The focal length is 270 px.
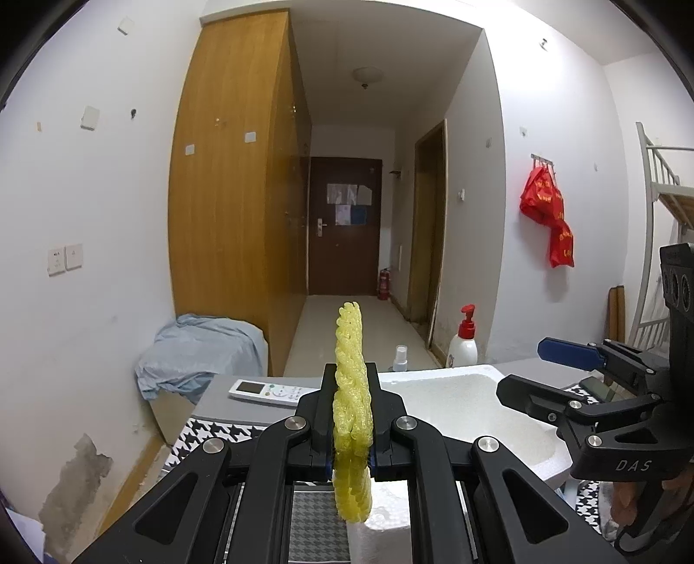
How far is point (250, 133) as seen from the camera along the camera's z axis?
109.5 cm

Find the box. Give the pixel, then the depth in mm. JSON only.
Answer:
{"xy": [460, 391], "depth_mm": 267}

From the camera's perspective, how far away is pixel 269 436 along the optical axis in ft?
0.233

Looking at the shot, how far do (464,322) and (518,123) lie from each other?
4.853ft

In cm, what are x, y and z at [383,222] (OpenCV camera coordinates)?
(49.2, -115.1, 372.1)

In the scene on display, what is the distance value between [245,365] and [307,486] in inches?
38.01

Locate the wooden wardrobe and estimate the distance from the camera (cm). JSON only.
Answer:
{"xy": [234, 217], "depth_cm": 121.4}

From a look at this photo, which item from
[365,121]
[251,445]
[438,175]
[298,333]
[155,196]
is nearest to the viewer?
[251,445]

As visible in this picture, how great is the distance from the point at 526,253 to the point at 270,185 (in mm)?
1469

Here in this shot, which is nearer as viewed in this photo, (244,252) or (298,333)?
(244,252)

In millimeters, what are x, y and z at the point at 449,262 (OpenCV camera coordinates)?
(771, -308, 1948)

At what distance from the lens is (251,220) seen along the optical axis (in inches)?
48.32

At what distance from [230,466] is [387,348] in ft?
7.648

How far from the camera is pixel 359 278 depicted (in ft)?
12.872

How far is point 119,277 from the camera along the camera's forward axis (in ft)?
2.678

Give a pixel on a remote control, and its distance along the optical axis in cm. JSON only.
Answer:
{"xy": [269, 391], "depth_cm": 46.4}

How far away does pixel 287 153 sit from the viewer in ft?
5.581

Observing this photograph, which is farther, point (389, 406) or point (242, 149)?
point (242, 149)

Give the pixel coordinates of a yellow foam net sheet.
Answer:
[352, 391]

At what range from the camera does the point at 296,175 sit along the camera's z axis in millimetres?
2266

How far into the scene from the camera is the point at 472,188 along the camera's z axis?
4.980ft
